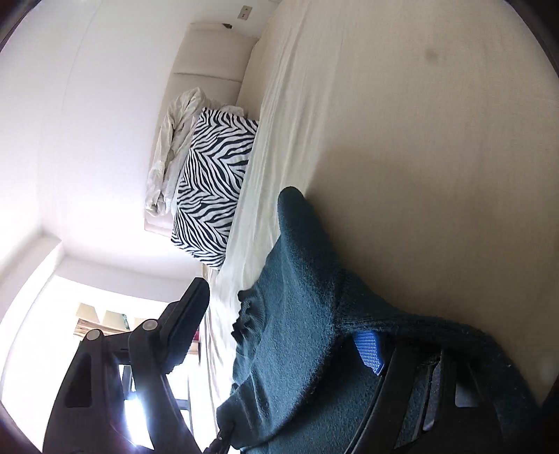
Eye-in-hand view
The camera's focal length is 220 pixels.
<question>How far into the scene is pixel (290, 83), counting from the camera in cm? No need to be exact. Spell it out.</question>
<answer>twenty-nine centimetres</answer>
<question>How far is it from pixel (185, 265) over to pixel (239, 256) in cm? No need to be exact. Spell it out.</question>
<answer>one hundred ninety-eight centimetres</answer>
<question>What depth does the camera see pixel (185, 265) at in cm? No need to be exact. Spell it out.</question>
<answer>two hundred twenty-one centimetres</answer>
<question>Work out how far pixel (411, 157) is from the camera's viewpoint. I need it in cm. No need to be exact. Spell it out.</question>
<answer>nine centimetres</answer>
